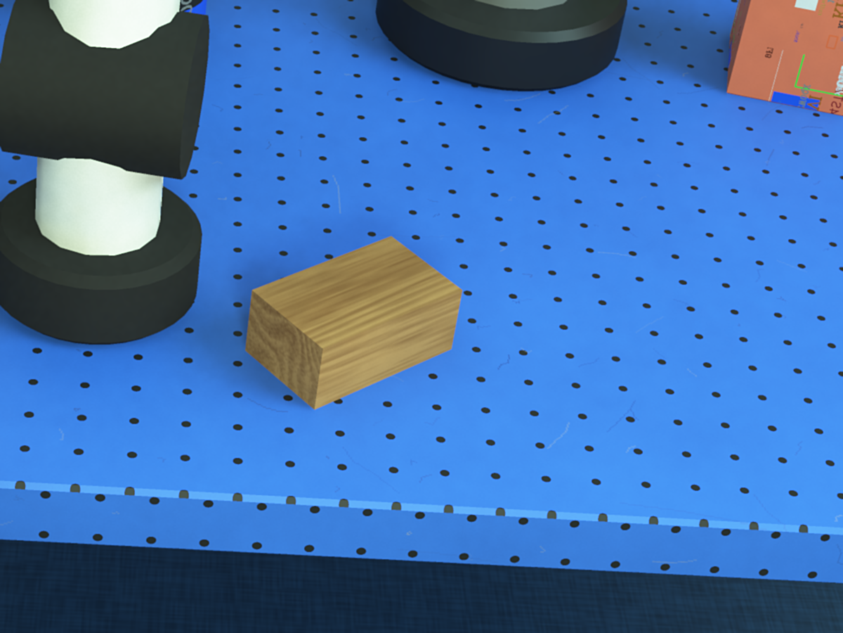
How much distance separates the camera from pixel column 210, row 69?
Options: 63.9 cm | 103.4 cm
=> 103.4 cm
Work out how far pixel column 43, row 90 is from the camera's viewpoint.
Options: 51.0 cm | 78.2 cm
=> 78.2 cm
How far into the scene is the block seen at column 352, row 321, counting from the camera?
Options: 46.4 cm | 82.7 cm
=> 82.7 cm
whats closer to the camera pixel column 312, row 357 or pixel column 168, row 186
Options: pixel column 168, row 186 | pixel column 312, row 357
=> pixel column 312, row 357
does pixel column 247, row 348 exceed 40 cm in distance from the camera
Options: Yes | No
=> Yes
